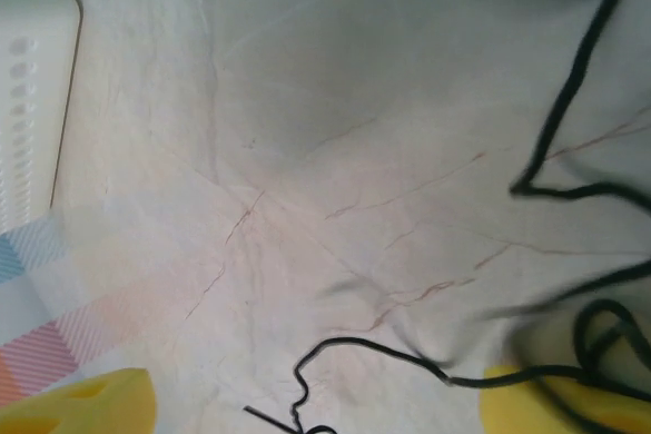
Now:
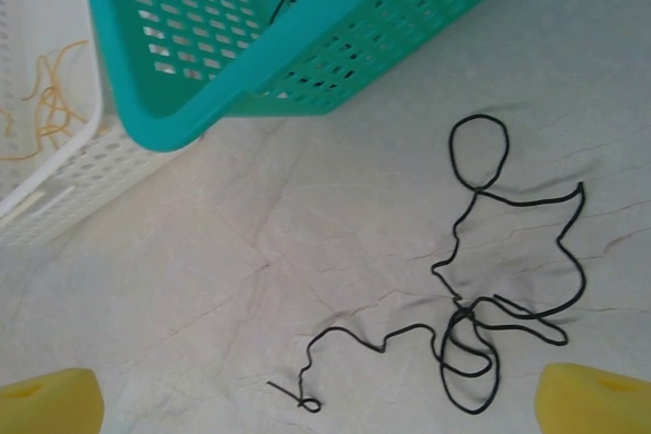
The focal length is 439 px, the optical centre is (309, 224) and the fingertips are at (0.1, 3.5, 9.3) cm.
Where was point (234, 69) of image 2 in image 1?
out of view
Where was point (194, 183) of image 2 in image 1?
[110, 93]
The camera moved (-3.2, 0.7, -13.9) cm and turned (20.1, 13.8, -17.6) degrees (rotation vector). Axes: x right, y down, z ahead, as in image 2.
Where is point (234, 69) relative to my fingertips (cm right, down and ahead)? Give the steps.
Same point in image 1: out of view, so can't triangulate
Depth by eye ≈ 14.3 cm
Right of the camera = (x − centre x) × depth / focal length = (234 − 309) × 14.3 / 439 = -2.4 cm
Down from the camera = (y − centre y) × depth / focal length = (69 − 224) × 14.3 / 439 = -5.0 cm
Offset = (right, down, depth) − fingertips = (-2.4, -5.0, 14.3) − (0.1, 3.5, 9.3) = (-2.5, -8.5, 5.0) cm
Between the fingers? no
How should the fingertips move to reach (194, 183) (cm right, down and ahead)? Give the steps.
Same point in image 1: (110, 93)
Lens distortion: small
Without the rotation = (110, 93) rotated by (-20.1, -13.8, 17.6) degrees = (17, 168)
Parallax in x = 17 − 194 = -177 px
Pixels from centre = 17 − 309 = -292 px
Depth = (focal length × move right − pixels from centre × move ahead) / parallax = (439 × (-3.2) − (-292) × (-13.9)) / (-177) = (-1404.8 − 4058.8) / (-177) = -5463.6 / (-177) = 30.9 cm
Right of the camera = (x − centre x) × depth / focal length = (194 − 309) × 30.9 / 439 = -8.1 cm
Down from the camera = (y − centre y) × depth / focal length = (183 − 224) × 30.9 / 439 = -2.9 cm
Offset = (right, down, depth) − fingertips = (-8.1, -2.9, 30.9) − (0.1, 3.5, 9.3) = (-8.2, -6.4, 21.6) cm
Between the fingers? no
